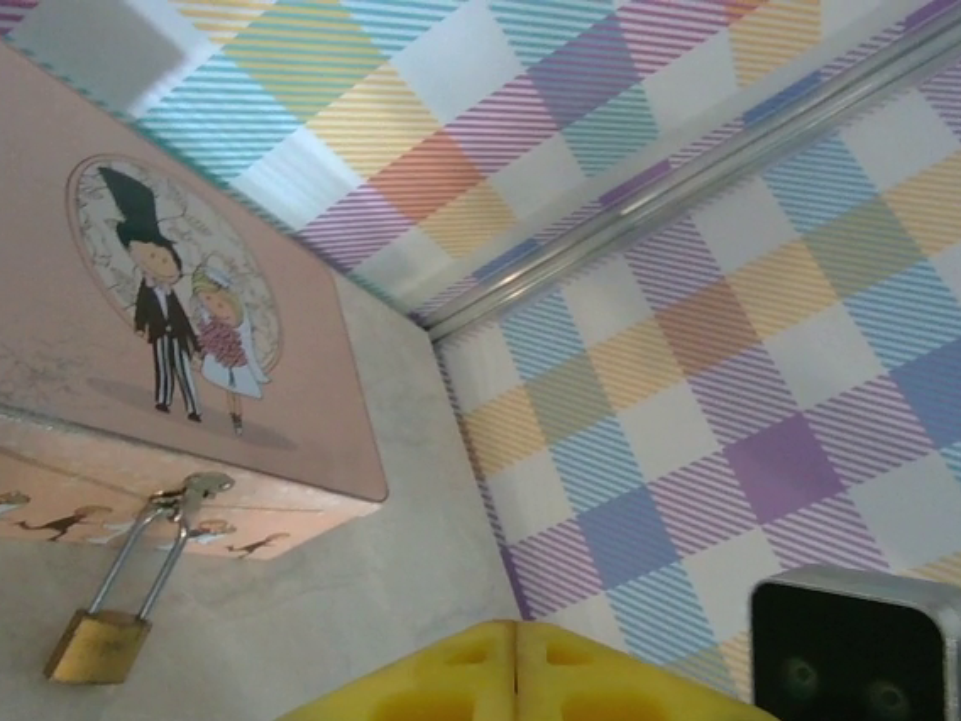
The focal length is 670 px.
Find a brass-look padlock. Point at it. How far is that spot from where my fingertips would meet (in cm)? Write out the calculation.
Where the fingertips would meet: at (515, 659), depth ≈ 9.3 cm
Brass-look padlock: at (100, 643), depth ≈ 25.7 cm
Ahead = object depth − fingertip depth = 25.7 − 9.3 = 16.4 cm
Right of the fingertips ≈ -16.1 cm
Down from the fingertips ≈ 5.7 cm
Straight-line distance = √(ahead² + right² + down²) = √(16.4² + (-16.1)² + 5.7²) = 23.7 cm
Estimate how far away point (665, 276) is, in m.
0.778
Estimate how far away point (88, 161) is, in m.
0.279
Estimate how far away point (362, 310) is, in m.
0.682
